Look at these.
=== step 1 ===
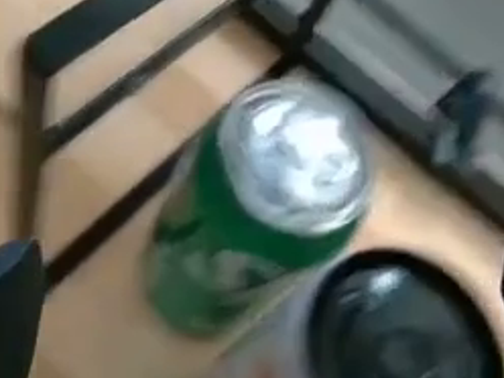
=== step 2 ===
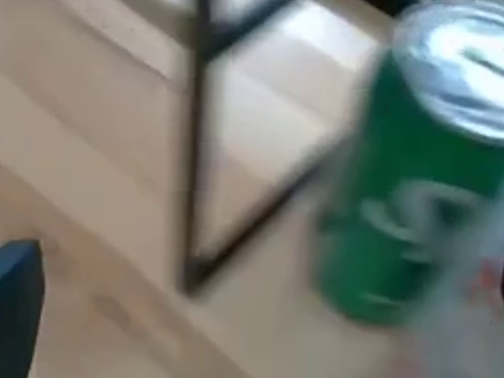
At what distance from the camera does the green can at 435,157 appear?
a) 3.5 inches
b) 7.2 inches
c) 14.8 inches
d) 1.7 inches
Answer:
b
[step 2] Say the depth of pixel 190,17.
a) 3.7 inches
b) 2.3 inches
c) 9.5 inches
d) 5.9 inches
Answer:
d
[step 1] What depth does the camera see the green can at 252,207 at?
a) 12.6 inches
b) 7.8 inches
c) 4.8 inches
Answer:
b
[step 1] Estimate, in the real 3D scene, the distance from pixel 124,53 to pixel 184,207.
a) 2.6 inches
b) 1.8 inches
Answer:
a
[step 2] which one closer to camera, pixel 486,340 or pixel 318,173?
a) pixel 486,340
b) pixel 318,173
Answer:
a
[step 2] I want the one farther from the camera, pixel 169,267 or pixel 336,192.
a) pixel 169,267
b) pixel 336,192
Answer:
a
